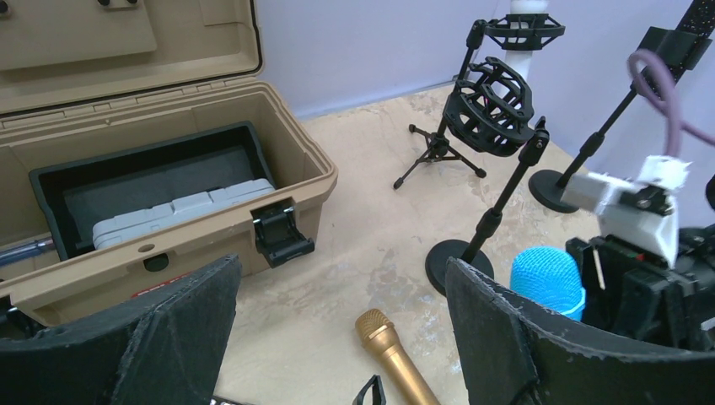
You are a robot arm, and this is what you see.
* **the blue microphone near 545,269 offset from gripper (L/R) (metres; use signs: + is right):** +0.13
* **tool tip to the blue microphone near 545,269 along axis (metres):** 0.05
